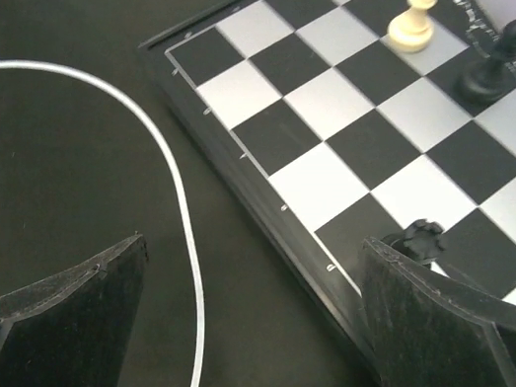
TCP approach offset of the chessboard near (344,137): 7.2 cm
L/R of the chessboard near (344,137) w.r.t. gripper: Right
